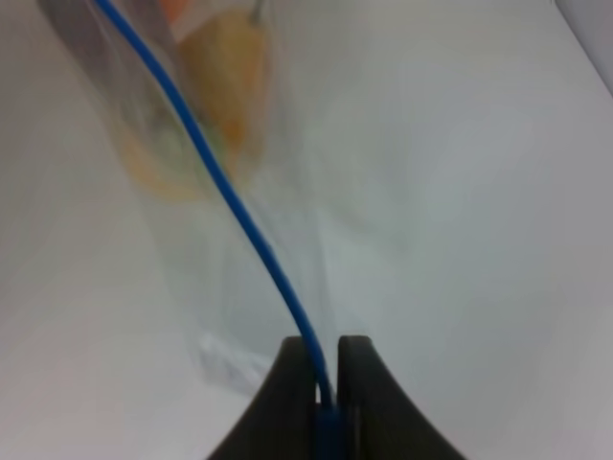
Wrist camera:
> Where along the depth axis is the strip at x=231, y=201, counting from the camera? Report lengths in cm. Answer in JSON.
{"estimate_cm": 34.0}
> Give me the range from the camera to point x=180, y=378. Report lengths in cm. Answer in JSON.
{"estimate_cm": 33.9}
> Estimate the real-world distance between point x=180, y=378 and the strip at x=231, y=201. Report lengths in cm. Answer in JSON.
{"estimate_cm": 10.6}
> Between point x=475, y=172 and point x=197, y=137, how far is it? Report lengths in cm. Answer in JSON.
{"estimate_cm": 17.3}
